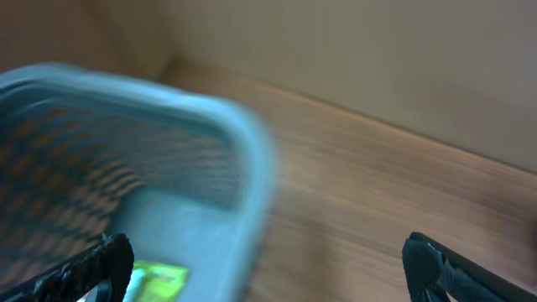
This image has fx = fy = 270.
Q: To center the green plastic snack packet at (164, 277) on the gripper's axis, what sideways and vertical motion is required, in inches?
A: Left: 6.0 inches, down: 10.5 inches.
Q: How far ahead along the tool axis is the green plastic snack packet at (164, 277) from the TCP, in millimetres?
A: Around 204 millimetres.
